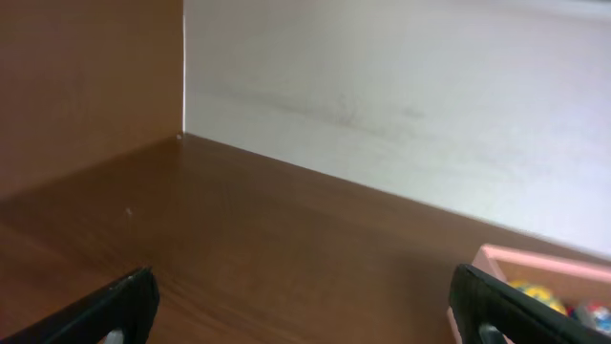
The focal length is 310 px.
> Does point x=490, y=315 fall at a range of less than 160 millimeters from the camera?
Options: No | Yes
Yes
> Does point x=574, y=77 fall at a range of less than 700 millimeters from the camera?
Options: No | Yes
Yes
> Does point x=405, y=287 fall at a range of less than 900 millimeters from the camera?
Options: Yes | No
Yes
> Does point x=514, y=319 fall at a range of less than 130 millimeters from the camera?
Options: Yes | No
Yes
